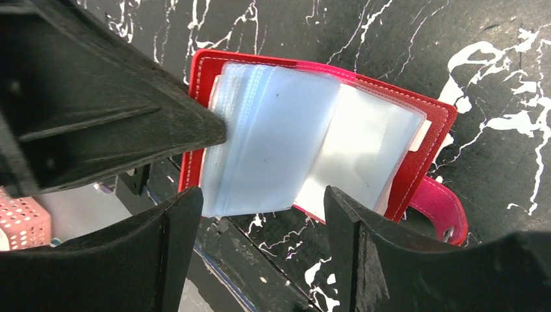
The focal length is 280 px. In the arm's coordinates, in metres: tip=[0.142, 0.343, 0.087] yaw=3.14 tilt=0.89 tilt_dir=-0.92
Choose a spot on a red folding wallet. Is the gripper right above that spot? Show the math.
Red folding wallet: pixel (418, 192)
Going straight down, the gripper lands at: (289, 180)
Error right in the image ≈ 0.067 m
Error up in the image ≈ -0.003 m
Image right, in the arm's axes = (cos(yaw), sin(yaw)) = (cos(3.14), sin(3.14)) = (-1.000, 0.002)
Image up, in the arm's axes = (-sin(yaw), cos(yaw)) = (-0.002, -1.000)
Move = error right × image right + error up × image up = 0.067 × (-1.000, 0.002) + (-0.003) × (-0.002, -1.000) = (-0.067, 0.003) m
Target = tip + move = (0.142, 0.343) + (-0.067, 0.003) = (0.075, 0.346) m
Distance to move = √((-0.067)² + 0.003²) = 0.067 m
Lined up (within 0.02 m)? 0.067 ≥ 0.02, so no
